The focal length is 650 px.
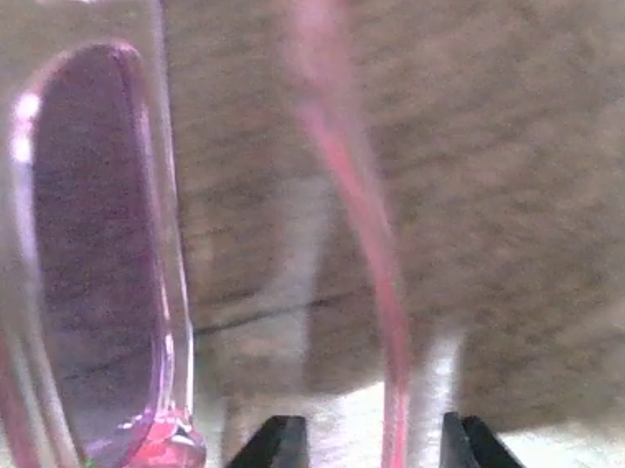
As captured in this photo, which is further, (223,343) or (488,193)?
(223,343)

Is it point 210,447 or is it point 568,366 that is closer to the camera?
point 568,366

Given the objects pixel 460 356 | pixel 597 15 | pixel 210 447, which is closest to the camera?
pixel 597 15

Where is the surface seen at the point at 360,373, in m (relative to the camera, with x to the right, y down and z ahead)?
(0.008, 0.022, 0.102)

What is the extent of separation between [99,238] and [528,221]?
0.214ft

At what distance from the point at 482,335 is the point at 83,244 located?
0.209ft

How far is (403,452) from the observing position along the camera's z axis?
0.350 feet

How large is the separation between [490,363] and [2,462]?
0.337 ft

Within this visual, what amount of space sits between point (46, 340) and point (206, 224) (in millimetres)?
39

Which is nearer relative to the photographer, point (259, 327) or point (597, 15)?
point (597, 15)

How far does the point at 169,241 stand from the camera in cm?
10.1

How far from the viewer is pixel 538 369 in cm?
9.3

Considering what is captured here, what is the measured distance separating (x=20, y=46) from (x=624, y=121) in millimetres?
83

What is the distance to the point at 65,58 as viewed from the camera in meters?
0.092

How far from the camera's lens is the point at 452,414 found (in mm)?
97

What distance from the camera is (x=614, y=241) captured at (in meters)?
0.082

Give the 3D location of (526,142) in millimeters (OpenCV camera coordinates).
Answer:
(27, -12, 80)

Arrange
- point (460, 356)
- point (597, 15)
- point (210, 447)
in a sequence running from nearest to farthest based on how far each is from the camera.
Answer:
1. point (597, 15)
2. point (460, 356)
3. point (210, 447)

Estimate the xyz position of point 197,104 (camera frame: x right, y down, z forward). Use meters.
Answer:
(-0.016, -0.018, 0.091)

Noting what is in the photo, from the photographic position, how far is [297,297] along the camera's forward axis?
0.100 metres

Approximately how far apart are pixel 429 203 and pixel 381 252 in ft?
0.035

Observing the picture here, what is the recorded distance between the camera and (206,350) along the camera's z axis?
0.358ft

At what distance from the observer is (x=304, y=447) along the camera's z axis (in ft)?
0.326
